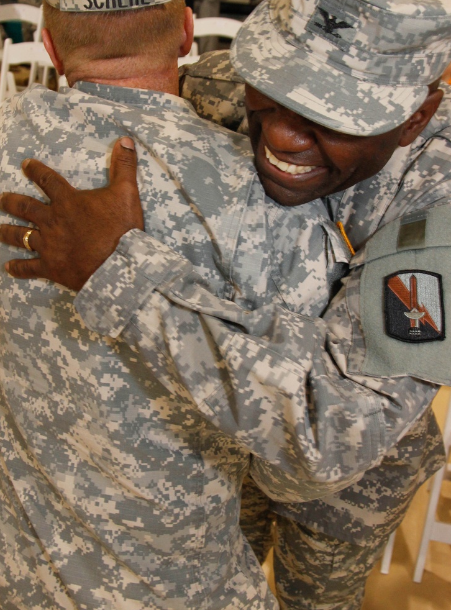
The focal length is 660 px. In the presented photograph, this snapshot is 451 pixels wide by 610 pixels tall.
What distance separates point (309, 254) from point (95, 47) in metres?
0.43

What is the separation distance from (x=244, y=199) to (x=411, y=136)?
0.97ft

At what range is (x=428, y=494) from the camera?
9.28 ft

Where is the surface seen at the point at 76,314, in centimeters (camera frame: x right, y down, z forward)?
(-21, 1, 94)

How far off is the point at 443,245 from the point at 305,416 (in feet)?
1.07

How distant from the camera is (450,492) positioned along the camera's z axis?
9.38 feet

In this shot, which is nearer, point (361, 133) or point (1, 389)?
point (361, 133)

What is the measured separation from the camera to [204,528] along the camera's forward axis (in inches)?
41.5

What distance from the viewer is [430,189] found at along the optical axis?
1026 millimetres

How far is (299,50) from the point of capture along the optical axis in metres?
0.93

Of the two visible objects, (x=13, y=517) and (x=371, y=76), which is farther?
(x=13, y=517)

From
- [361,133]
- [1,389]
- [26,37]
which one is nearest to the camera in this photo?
[361,133]

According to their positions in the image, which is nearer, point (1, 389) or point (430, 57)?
point (430, 57)

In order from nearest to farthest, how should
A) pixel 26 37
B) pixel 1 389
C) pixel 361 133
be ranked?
1. pixel 361 133
2. pixel 1 389
3. pixel 26 37

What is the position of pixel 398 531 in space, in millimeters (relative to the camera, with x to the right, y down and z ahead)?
(688, 902, 2657)

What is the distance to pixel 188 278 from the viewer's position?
2.81 feet

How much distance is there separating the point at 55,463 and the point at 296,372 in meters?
0.43

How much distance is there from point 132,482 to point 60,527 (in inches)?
6.7

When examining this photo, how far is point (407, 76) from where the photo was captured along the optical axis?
0.91 meters

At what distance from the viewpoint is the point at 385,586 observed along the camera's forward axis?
8.02 feet

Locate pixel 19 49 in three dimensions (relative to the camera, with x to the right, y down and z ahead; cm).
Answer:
(-149, -185, 475)

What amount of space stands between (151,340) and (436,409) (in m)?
2.73

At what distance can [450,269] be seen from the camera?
0.93m
